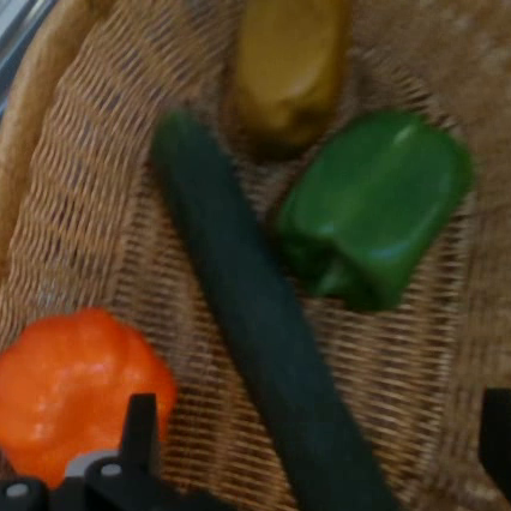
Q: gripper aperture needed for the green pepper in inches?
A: 2.4 in
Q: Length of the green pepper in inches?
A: 3.5 in
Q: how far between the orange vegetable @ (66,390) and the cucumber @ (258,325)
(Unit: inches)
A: 3.3 in
